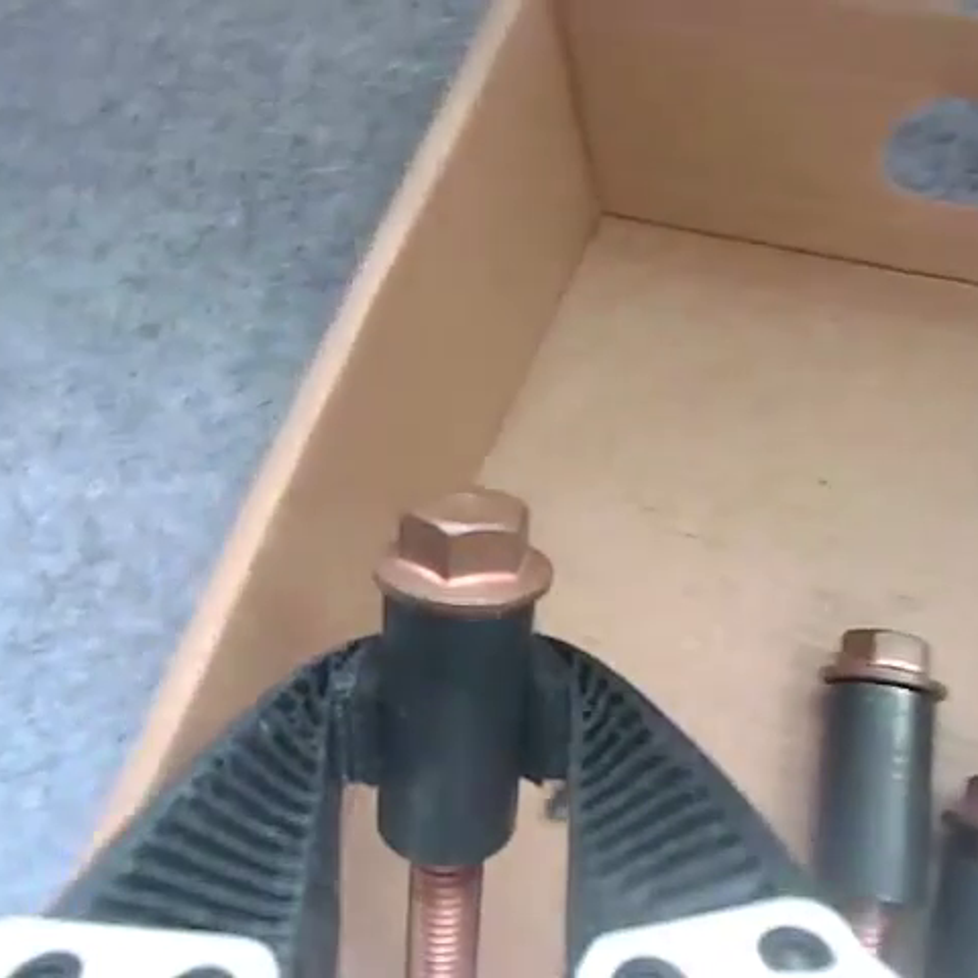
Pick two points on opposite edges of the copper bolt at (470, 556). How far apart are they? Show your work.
Actual span ≈ 1.8 cm
Opposite edges: (386, 591), (527, 533)
Apparent span = √((527 - 386)² + (591 - 533)²) = 152 px
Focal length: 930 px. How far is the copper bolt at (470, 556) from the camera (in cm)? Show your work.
Depth = focal length · actual span / apparent span = 930 · 1.8 / 152 = 11.0 cm
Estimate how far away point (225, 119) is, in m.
0.274
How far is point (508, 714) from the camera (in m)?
0.112
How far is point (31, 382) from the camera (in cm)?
25.0
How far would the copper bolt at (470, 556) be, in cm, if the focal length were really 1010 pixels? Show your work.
Depth = focal length · actual span / apparent span = 1010 · 1.8 / 152 = 12.0 cm
